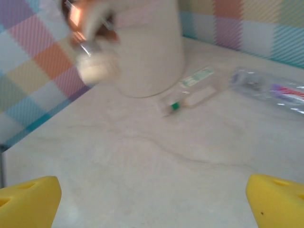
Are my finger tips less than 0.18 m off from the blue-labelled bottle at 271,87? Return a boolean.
False
